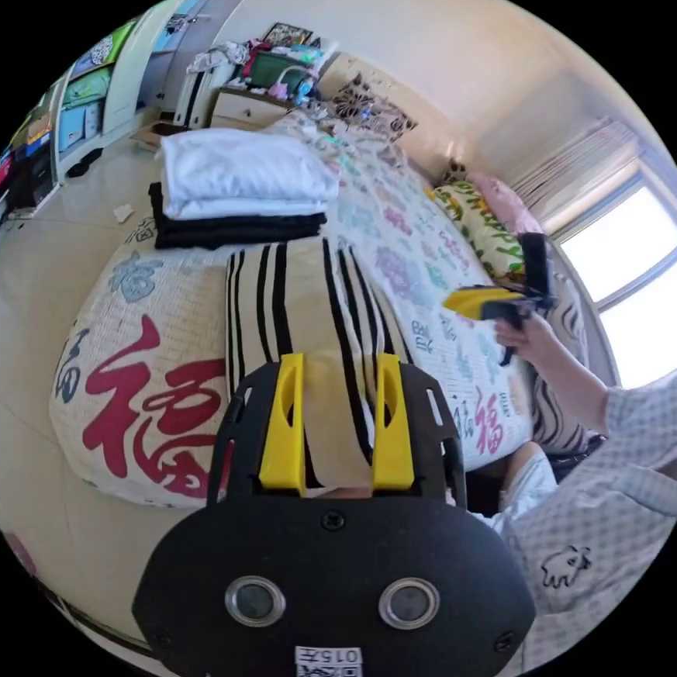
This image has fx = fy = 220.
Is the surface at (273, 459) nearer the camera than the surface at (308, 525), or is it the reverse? surface at (308, 525)
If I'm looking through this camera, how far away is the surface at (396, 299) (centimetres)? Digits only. 42.1
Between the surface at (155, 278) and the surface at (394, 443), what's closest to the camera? surface at (394, 443)
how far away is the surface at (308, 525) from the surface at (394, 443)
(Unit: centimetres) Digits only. 4.0
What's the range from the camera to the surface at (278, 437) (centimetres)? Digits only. 7.2
